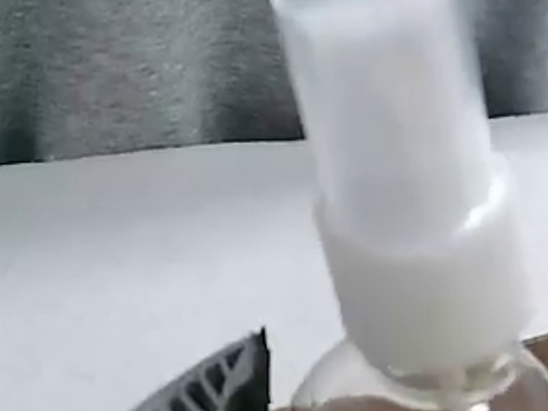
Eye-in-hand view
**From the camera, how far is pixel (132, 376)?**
~0.256 m

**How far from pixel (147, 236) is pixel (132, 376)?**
~0.077 m

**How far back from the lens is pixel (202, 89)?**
~0.374 m

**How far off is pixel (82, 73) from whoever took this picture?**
~0.349 m

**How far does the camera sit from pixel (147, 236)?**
~0.322 m

